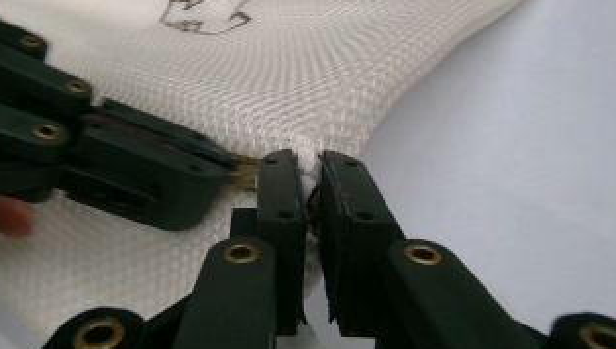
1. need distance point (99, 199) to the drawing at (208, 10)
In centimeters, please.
17.8 centimetres
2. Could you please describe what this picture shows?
Dark jaws with brass-coloured rings are gripping a piece of white woven cloth above a pale surface, while another dark jointed tool reaches in from the left.
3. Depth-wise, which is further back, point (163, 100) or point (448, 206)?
point (448, 206)
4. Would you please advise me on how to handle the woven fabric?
Grip it gently, avoiding snags.
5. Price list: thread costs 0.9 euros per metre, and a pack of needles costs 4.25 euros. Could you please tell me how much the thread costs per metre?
The thread costs 0.9 euros per metre.
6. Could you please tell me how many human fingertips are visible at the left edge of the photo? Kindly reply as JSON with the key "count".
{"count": 1}
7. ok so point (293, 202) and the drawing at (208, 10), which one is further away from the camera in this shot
the drawing at (208, 10)
